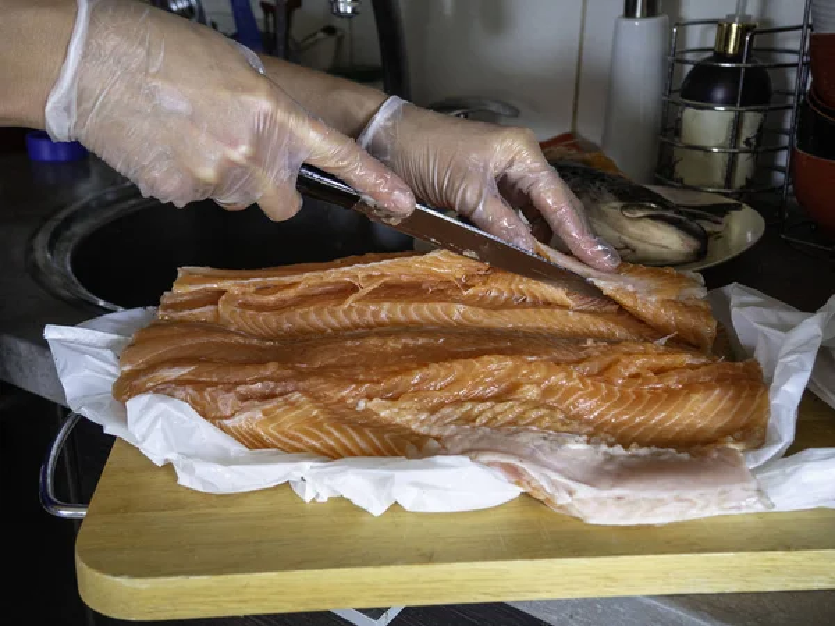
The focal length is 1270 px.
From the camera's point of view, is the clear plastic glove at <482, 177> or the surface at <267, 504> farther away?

the clear plastic glove at <482, 177>

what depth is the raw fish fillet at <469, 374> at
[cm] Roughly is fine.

75 cm

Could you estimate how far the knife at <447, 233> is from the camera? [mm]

789 mm

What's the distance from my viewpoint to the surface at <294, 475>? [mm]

694 mm

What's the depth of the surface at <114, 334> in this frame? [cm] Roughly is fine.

80 cm

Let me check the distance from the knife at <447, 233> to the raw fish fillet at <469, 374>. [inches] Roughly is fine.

4 in

